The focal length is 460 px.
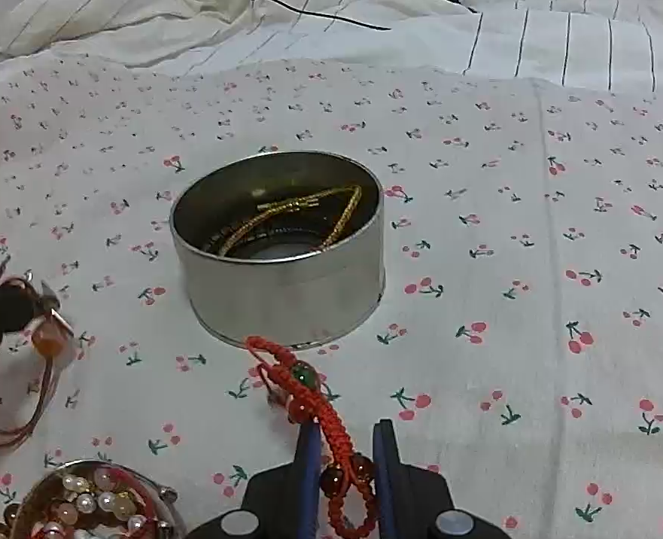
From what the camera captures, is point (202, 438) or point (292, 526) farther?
point (202, 438)

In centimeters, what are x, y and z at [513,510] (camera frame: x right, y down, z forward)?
(5.8, 7.6, 12.5)

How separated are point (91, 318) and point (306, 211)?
12.8 cm

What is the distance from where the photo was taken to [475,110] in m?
0.348

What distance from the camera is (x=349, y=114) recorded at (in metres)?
0.367

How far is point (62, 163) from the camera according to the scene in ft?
1.144

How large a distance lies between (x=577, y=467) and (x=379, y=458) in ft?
0.265

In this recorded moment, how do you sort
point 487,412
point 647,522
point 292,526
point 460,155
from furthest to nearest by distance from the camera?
point 460,155 > point 487,412 > point 647,522 > point 292,526

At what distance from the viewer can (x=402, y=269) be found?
0.227m

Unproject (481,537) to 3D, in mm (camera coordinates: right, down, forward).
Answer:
(26, 46, 68)

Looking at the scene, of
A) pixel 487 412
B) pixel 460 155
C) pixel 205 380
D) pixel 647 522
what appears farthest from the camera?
pixel 460 155

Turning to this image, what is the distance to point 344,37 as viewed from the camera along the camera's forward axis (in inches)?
21.49

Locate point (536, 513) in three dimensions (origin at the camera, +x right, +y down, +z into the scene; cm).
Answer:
(6.5, 7.6, 12.2)

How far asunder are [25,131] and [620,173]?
0.554 meters

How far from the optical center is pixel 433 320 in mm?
196

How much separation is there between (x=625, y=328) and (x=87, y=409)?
238 mm

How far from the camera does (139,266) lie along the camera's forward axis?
24.7 centimetres

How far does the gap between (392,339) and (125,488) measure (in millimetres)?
122

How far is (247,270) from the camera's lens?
0.567ft

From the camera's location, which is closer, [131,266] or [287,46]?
[131,266]

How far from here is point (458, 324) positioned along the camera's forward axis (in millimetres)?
191

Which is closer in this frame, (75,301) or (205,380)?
(205,380)

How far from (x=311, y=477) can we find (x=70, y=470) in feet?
0.379
